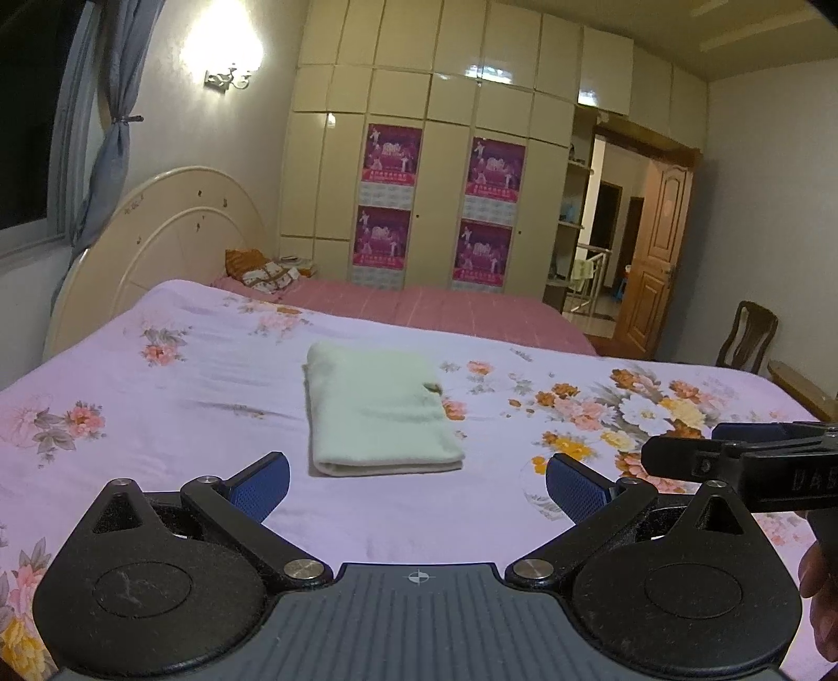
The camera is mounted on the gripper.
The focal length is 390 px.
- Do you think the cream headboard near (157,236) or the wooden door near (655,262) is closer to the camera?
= cream headboard
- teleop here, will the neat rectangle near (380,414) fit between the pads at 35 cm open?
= Yep.
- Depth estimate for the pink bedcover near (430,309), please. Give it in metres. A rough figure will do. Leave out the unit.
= 1.97
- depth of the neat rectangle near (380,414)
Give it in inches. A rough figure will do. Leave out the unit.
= 20
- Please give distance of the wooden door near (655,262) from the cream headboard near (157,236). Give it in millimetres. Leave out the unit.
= 3667
